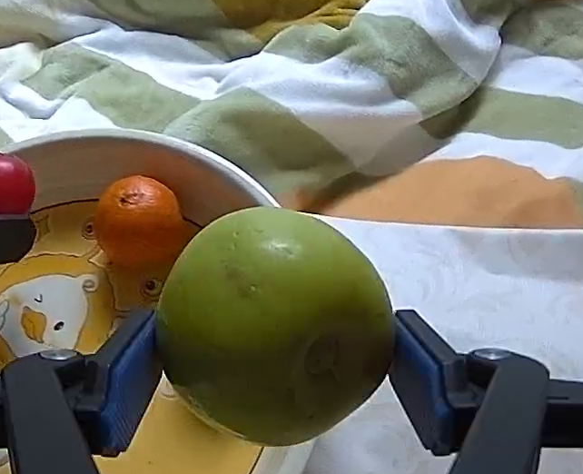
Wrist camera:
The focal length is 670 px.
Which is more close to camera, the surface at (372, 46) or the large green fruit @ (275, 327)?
The large green fruit @ (275, 327)
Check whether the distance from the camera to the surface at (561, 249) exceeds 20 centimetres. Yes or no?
Yes
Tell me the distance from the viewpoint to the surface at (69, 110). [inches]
21.6 inches
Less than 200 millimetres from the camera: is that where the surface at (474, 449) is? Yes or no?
Yes
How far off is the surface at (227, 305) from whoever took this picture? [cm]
11.7 centimetres
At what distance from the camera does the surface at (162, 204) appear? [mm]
251 millimetres
